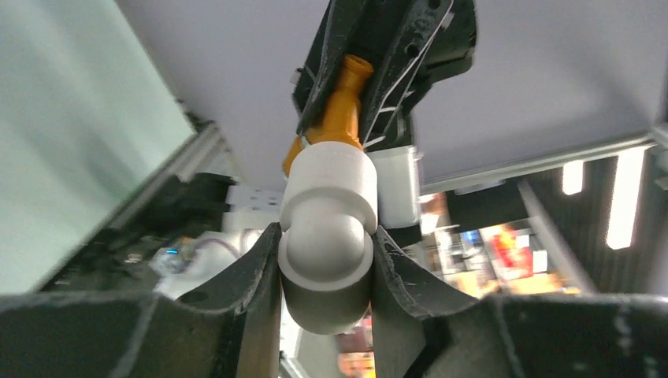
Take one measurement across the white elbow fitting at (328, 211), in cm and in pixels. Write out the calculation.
Actual size ≈ 7.1 cm
Opposite edges: (323, 333), (332, 141)
Apparent size = sqrt((332 - 323)^2 + (333 - 141)^2) = 192 px
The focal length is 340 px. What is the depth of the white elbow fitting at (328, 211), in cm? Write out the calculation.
Distance = focal length * actual size / apparent size = 340 * 7.1 / 192 = 12.6 cm
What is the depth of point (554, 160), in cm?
74.8
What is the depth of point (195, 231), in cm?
50.3
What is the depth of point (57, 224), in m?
0.42
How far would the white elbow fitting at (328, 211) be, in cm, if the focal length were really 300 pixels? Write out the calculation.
Distance = focal length * actual size / apparent size = 300 * 7.1 / 192 = 11.1 cm
